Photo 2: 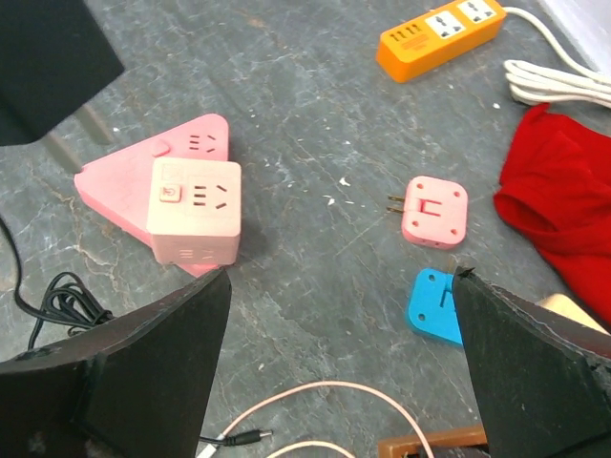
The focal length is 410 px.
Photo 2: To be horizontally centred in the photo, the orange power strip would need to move left.
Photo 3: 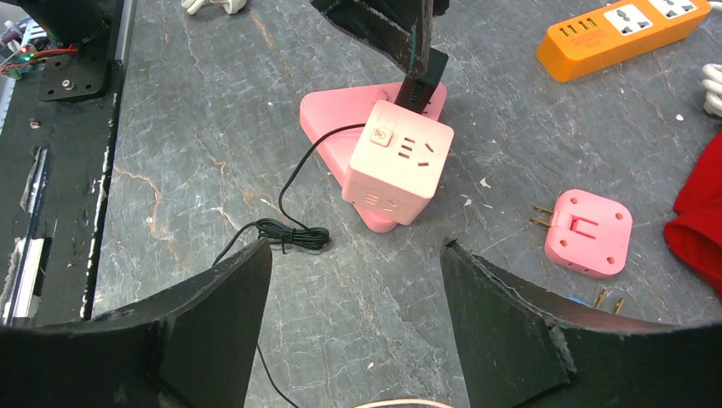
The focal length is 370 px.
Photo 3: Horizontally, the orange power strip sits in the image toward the right.
